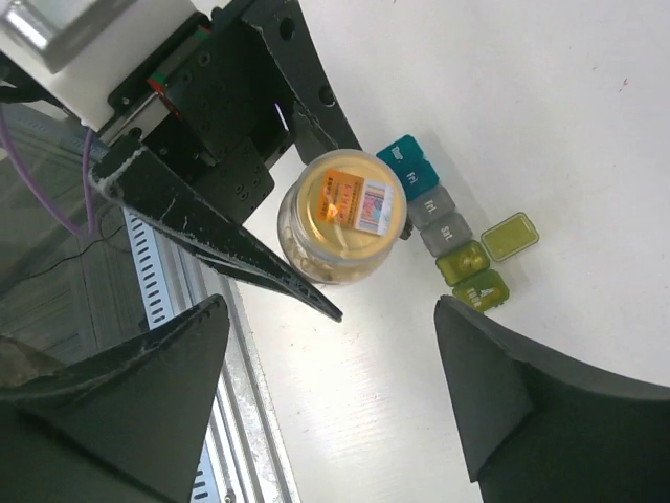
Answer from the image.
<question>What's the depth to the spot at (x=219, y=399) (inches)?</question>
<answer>17.0</answer>
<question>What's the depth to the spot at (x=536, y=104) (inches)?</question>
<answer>14.4</answer>
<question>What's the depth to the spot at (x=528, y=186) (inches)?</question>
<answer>14.2</answer>
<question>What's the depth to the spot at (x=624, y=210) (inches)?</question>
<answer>13.1</answer>
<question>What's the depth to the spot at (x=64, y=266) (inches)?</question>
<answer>65.0</answer>
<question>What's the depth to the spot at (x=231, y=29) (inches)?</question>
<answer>6.0</answer>
